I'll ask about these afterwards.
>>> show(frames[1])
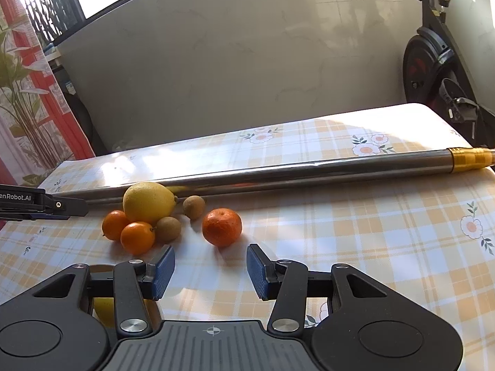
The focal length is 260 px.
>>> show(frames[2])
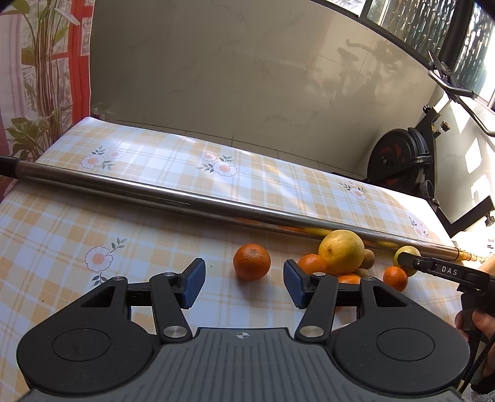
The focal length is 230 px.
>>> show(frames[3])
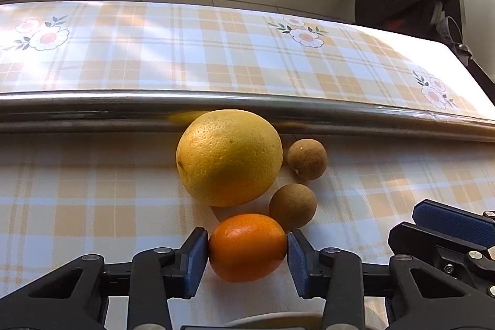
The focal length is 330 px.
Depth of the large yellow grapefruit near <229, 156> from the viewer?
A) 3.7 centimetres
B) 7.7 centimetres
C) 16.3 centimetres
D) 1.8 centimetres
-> C
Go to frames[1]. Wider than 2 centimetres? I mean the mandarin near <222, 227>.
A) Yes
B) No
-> A
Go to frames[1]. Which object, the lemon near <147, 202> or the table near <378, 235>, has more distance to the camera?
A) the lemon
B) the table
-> A
